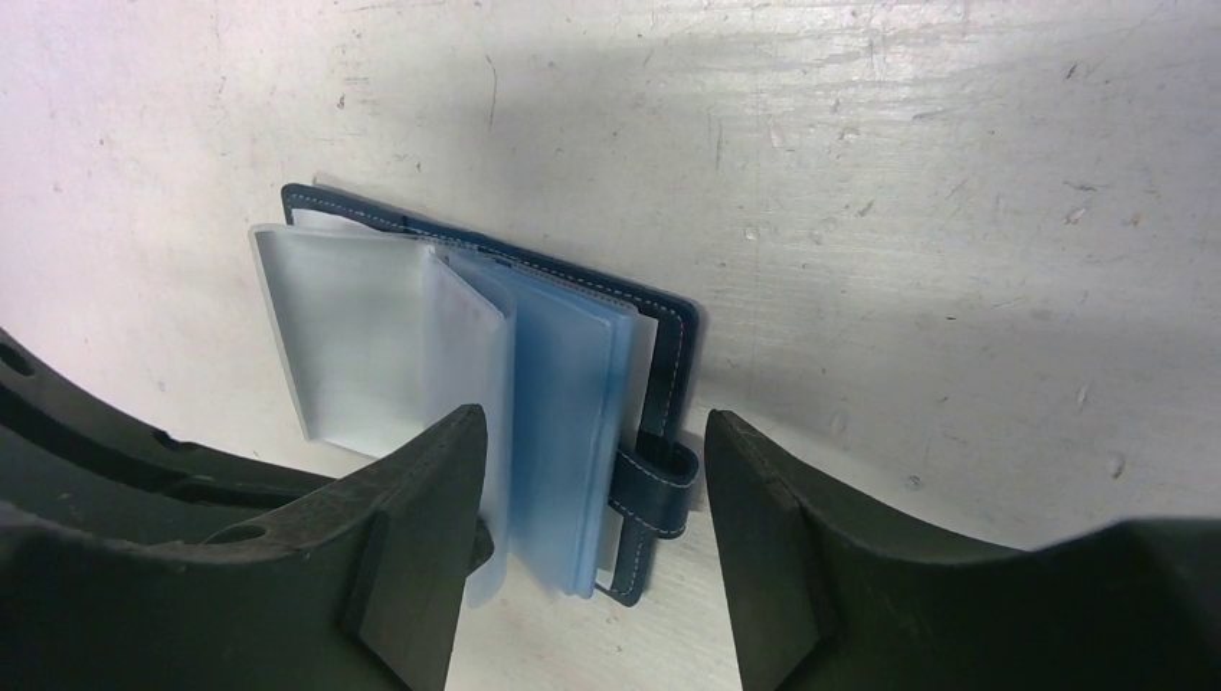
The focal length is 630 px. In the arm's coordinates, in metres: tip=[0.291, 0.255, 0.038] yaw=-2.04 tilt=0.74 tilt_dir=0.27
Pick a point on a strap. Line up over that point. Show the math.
Strap: at (657, 482)
Spot straight below the gripper: (640, 385)
Gap right in the picture ≈ 0.009 m
Gap up in the picture ≈ -0.026 m
Picture right, in the arm's axes = (cos(yaw), sin(yaw)) = (cos(-2.04), sin(-2.04)) = (-0.452, -0.892)
Picture up, in the arm's axes = (-sin(yaw), cos(yaw)) = (0.892, -0.452)
Move = gap right × picture right + gap up × picture up = 0.009 × (-0.452, -0.892) + (-0.026) × (0.892, -0.452) = (-0.027, 0.004) m
New position = tip + move = (0.291, 0.255) + (-0.027, 0.004) = (0.264, 0.259) m
Distance to move = √((-0.027)² + 0.004²) = 0.027 m
Lined up before moving (within 0.02 m)? 0.027 ≥ 0.02, so no
